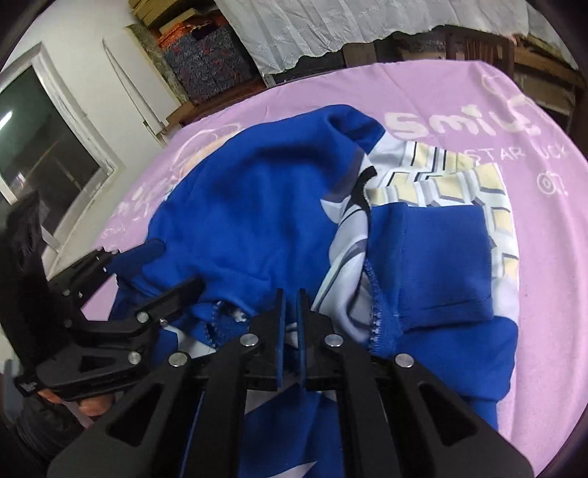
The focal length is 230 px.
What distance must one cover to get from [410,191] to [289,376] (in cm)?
13.9

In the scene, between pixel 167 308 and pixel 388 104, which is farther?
pixel 388 104

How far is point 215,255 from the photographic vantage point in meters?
0.144

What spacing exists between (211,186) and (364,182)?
0.356ft

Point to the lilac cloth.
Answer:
(551,294)

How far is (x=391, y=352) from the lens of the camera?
85 millimetres

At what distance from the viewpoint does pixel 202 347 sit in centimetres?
13.2

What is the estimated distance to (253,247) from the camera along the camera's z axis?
0.140 meters

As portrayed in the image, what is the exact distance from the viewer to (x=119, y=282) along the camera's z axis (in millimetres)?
173

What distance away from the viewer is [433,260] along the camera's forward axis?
0.295ft

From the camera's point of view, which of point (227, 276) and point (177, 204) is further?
point (177, 204)

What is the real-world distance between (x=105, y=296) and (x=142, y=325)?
0.216 meters

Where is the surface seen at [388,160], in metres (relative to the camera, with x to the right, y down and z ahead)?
(0.073, -0.061, 0.151)

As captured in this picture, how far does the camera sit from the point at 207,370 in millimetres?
64

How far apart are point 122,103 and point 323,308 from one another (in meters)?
1.495

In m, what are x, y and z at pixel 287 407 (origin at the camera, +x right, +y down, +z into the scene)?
(-0.002, 0.084, 0.093)

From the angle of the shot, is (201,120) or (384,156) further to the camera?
(201,120)

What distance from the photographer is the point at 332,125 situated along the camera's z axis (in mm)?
138
